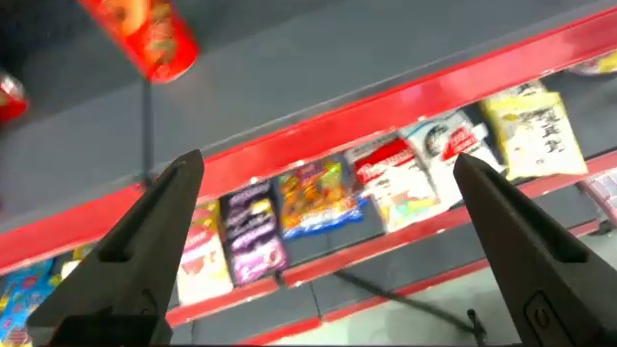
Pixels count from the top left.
Which is closest to the camera between the spot at pixel [503, 39] and the spot at pixel [391, 318]?
The spot at pixel [503, 39]
Which is closest to the camera between the spot at pixel [382, 185] and the spot at pixel [539, 11]?
The spot at pixel [539, 11]
The spot at pixel [279, 255] — depth (cm)?
64.2 cm
Give me the range from the camera to the spot at pixel [580, 159]. [cm]
61.1 cm
Please report the distance between the lens and the spot at pixel [283, 179]. [cm]
70.1 cm
